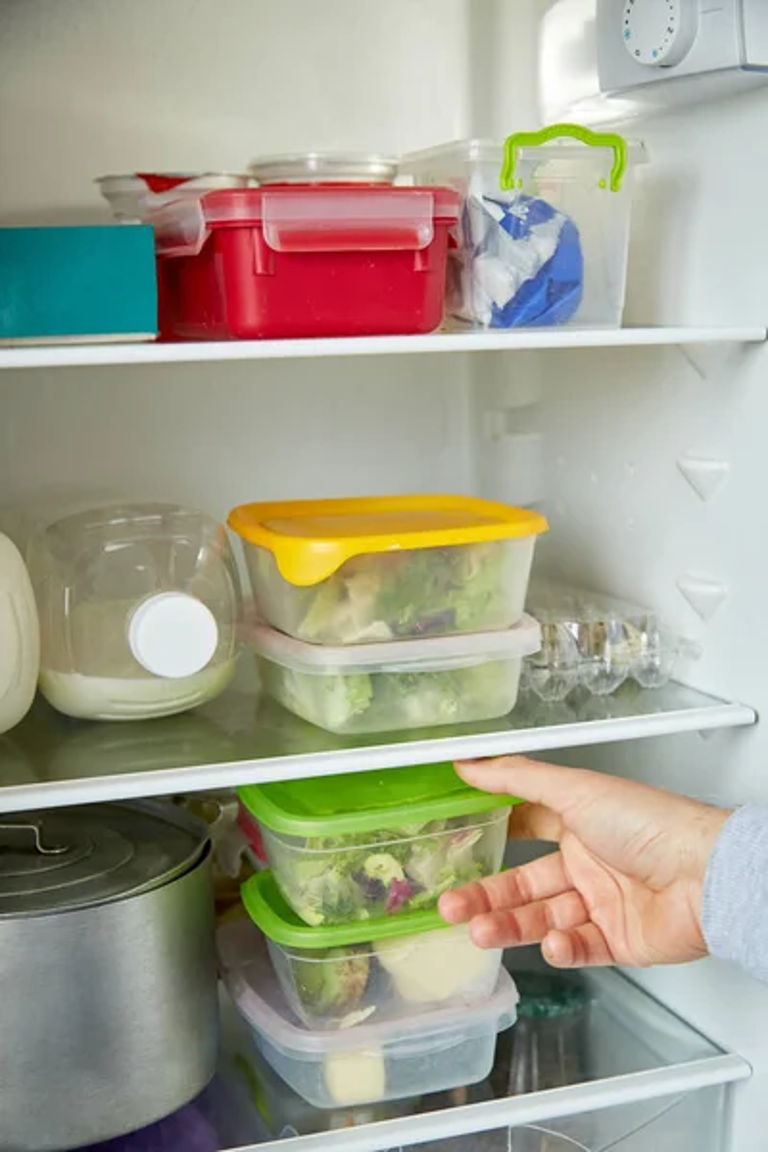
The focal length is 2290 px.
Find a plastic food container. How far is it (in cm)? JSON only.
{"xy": [386, 565], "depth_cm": 127.5}
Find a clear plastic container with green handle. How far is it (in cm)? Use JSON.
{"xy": [538, 227], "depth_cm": 127.2}
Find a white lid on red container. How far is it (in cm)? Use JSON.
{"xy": [308, 219], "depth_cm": 122.4}
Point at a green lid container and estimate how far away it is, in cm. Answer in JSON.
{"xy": [365, 801], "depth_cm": 130.5}
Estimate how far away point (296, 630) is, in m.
1.289
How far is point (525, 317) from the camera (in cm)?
127.5
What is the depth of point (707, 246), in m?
1.325
